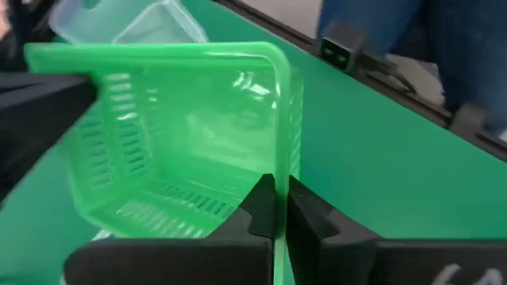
Prompt: Guess how far the green basket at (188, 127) is from the lens. A rough figure will do.
Response: About 18 centimeters.

Prompt: Camera view: the green basket left or right of the gripper?
Response: Left!

